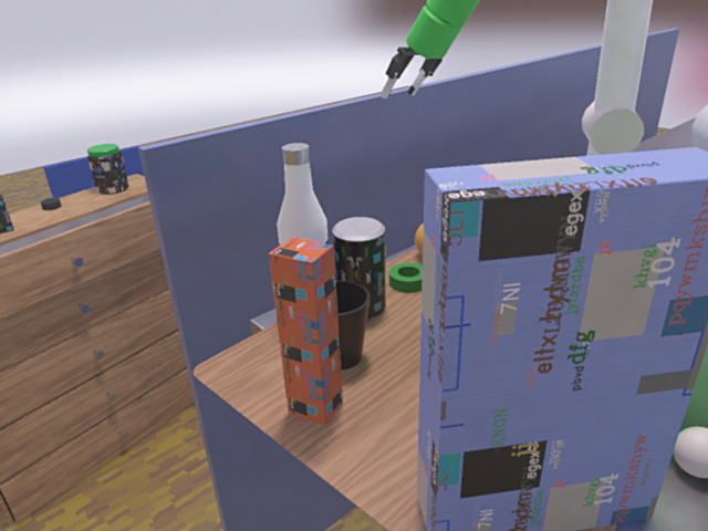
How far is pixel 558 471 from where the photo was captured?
41.7cm

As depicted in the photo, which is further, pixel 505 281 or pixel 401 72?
pixel 401 72

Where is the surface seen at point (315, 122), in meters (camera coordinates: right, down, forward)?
(-0.068, -0.254, 0.996)

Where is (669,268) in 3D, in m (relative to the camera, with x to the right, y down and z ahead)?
(0.193, 0.002, 0.344)

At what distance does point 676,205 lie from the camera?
0.32 metres

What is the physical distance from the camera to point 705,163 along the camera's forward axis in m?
0.34

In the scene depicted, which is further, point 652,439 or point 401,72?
point 401,72

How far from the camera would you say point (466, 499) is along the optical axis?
41.7 centimetres

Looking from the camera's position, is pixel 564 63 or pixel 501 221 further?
pixel 564 63

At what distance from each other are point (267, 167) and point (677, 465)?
2.365 ft

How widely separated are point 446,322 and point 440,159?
0.97 meters

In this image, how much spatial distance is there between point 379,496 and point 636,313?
26.8cm

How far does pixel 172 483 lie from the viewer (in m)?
1.61

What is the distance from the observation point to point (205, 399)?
1.04 m

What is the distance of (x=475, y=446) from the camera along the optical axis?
39.2cm

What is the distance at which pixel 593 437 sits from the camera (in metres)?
0.41

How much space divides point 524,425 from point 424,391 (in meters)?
0.07
